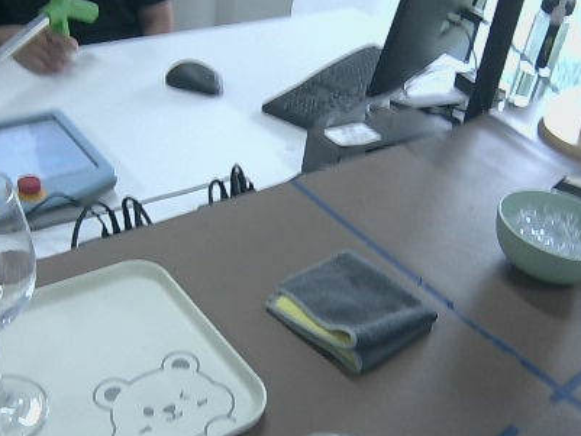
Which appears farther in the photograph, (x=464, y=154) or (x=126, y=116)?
(x=126, y=116)

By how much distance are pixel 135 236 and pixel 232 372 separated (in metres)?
0.163

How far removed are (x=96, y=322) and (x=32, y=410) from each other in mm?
84

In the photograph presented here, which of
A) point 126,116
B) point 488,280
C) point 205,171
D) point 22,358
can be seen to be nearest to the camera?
point 22,358

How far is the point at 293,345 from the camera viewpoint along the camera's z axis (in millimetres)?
519

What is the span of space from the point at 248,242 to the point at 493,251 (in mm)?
233

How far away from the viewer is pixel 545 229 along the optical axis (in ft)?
2.156

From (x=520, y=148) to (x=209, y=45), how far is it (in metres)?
0.480

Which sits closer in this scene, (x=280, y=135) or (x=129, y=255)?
(x=129, y=255)

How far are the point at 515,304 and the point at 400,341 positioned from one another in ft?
0.403

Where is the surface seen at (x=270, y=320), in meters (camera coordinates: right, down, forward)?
(-0.016, 0.082, 0.534)

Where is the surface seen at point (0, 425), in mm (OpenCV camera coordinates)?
(-190, 136, 432)

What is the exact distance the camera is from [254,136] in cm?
91.3

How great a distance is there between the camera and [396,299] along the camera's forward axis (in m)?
0.571

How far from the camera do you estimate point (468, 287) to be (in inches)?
23.44

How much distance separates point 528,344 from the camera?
557 millimetres

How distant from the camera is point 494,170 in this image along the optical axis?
0.756 metres

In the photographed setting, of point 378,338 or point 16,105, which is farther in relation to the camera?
point 16,105

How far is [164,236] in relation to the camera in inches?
23.10

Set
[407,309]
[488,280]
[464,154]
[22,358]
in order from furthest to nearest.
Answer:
1. [464,154]
2. [488,280]
3. [407,309]
4. [22,358]

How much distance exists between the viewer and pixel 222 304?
53.9 centimetres

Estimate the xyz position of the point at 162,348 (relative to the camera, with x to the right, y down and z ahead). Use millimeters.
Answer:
(-95, 97, 497)
